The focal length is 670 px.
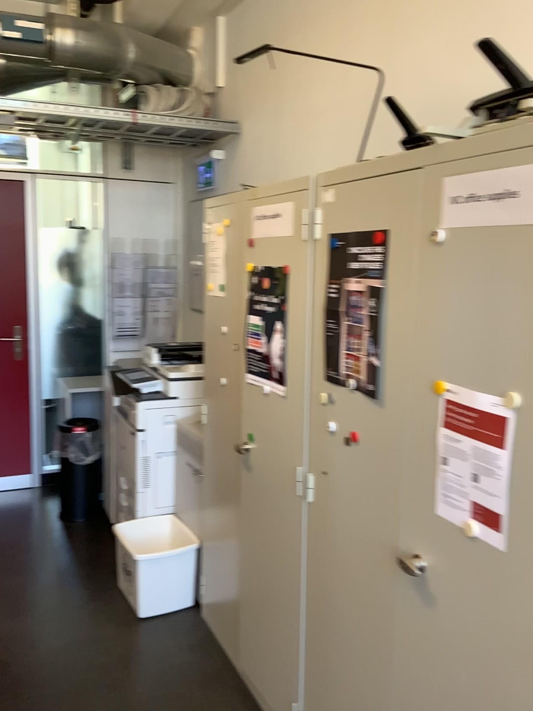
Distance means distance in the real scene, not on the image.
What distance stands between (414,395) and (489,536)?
13.6 inches

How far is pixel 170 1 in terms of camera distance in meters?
3.62

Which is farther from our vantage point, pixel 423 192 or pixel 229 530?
pixel 229 530

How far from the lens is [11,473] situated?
15.3 feet

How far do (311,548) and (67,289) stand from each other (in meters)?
3.30

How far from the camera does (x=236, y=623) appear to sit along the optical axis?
260 centimetres

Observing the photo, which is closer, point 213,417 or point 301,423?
point 301,423

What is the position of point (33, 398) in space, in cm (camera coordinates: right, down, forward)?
(-165, 31, 469)

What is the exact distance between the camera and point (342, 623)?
186 cm

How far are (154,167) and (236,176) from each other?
1.19m

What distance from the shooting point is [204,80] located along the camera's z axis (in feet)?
13.4

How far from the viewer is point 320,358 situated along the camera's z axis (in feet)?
6.26

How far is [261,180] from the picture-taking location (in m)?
3.42

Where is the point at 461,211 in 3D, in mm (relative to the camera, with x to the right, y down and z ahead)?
(386, -286, 1325)

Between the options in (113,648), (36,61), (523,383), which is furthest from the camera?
(36,61)

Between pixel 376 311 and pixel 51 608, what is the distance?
2.31 m

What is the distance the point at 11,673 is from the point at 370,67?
272 centimetres

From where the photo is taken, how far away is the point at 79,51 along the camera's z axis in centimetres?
338

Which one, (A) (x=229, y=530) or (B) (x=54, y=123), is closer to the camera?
(A) (x=229, y=530)

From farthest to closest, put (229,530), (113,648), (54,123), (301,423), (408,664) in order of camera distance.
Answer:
(54,123)
(113,648)
(229,530)
(301,423)
(408,664)

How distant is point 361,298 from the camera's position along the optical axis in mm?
1689

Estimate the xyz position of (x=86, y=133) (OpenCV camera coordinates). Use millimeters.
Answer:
(-1042, -1284, 3807)

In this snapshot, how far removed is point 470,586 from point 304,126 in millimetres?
2189
